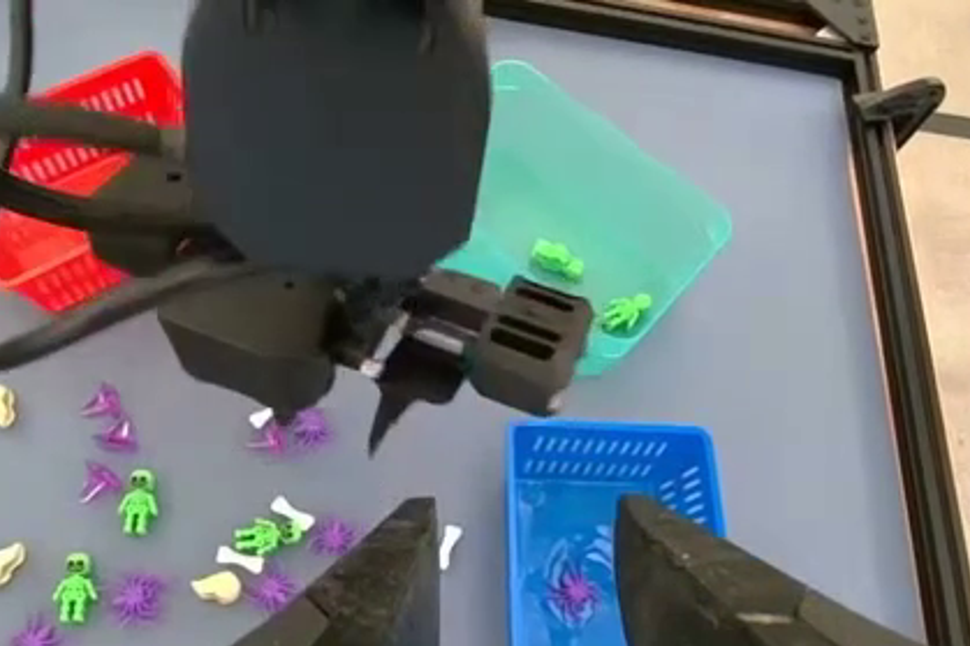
### Toward the purple spider @ x=33, y=644: must the blue tray @ x=579, y=464 shift left or right in the frame?
left

### Please state whether the blue tray @ x=579, y=464 is down or up from the purple spider @ x=33, y=644 in the image frame.
up

